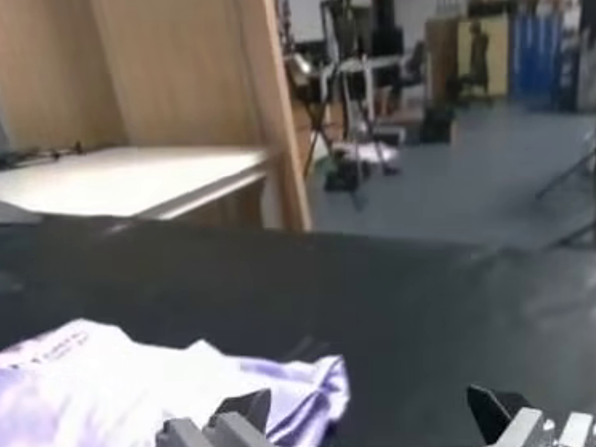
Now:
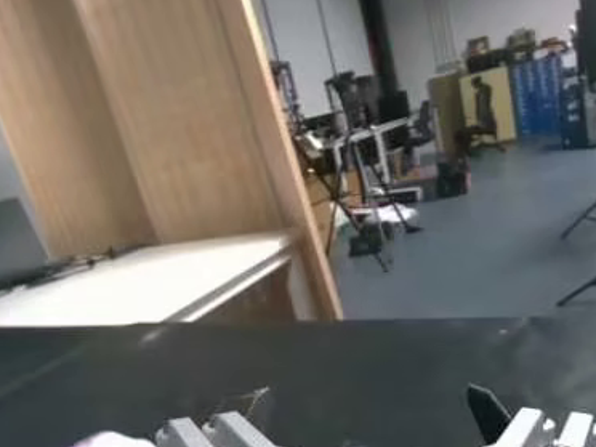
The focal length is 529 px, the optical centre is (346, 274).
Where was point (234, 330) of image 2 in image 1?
[204, 231]
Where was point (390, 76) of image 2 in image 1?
[388, 8]
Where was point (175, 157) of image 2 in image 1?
[155, 56]
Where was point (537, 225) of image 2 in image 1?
[514, 182]
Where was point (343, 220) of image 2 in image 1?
[322, 153]
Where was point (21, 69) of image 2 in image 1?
out of view
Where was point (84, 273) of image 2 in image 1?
[48, 165]
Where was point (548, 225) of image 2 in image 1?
[525, 183]
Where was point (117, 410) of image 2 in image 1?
[77, 293]
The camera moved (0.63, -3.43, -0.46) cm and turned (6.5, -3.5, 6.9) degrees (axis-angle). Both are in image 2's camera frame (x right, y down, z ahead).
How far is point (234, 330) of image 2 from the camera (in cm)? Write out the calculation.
Same point in image 1: (204, 231)
Lens distortion: small
Corrected for the turn = (204, 231) rotated by (-6.5, 3.5, -6.9) degrees = (238, 306)
Disparity in y = 306 − 330 = -24 px
Pixels from centre = 306 − 274 = 32 px
Depth = (focal length × move down − pixels from centre × move ahead) ÷ disparity = (529 × (-3.43) − 32 × (-0.46)) ÷ (-24) = (-1814.47 − (-14.72)) ÷ (-24) = -1799.75 ÷ (-24) = 75.0 cm
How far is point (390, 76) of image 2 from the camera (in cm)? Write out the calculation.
Same point in image 1: (388, 8)
Lens distortion: small
Corrected for the turn = (388, 8) rotated by (-6.5, 3.5, -6.9) degrees = (390, 73)
Disparity in y = 73 − 76 = -3 px, too small to triangulate
Depth by eye ≈ 688.9 cm
